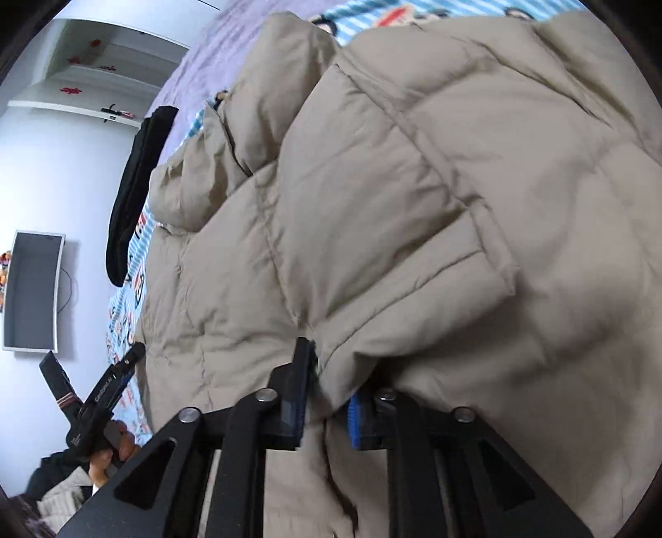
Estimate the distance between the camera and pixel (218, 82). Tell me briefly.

The photo places pixel (218, 82) at a depth of 33.2 centimeters.

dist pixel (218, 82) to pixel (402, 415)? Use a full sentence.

A string stretched from pixel (218, 82) to pixel (402, 415) would measure 53.6 centimeters.

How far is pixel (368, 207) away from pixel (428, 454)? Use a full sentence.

The actual distance between pixel (368, 207) and pixel (428, 454) is close to 8.3 centimeters.

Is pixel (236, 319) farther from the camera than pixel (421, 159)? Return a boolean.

True

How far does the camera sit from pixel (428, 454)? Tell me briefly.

The photo places pixel (428, 454) at a depth of 5.1 centimeters.

